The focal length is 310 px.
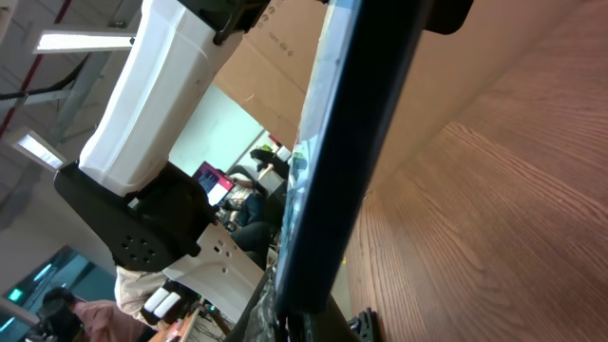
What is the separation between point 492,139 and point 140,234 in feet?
2.168

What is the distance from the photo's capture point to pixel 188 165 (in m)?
3.895

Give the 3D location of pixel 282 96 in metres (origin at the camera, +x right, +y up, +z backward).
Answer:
(-0.050, 0.196, -0.829)

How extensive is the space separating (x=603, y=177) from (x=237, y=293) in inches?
19.27

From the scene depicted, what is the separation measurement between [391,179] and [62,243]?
4.453 m

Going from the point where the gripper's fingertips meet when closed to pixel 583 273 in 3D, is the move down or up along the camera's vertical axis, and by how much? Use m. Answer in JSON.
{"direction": "down", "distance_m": 0.083}

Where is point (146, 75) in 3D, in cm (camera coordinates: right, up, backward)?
(-11.3, 6.8, -22.3)

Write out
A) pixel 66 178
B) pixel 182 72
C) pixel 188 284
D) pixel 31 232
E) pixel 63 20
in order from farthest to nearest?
1. pixel 31 232
2. pixel 63 20
3. pixel 188 284
4. pixel 66 178
5. pixel 182 72

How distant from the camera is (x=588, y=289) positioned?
1.095 feet

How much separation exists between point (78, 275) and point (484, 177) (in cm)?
468.6

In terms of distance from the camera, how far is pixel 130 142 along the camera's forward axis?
9.87 inches

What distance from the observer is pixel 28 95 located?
3.099 m

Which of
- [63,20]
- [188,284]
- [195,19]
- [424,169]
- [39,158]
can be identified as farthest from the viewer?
[39,158]

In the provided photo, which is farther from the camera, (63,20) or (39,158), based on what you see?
(39,158)

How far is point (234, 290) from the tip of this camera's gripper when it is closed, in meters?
0.271

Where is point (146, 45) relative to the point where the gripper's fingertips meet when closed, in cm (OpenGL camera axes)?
(-10.7, 12.1, -11.7)

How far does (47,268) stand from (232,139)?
2.716 meters

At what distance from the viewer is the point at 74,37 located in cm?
258.3

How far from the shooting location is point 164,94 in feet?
0.750

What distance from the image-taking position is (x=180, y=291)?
1.653 meters

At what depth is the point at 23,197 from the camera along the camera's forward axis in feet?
12.194

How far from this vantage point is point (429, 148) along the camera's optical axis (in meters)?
0.816

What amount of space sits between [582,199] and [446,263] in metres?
0.205

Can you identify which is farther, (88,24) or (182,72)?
(88,24)

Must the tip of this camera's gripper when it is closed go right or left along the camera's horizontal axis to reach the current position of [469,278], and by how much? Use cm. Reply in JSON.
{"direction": "right", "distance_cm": 25.2}

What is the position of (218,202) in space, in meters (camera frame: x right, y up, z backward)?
(-0.706, -0.285, -2.642)
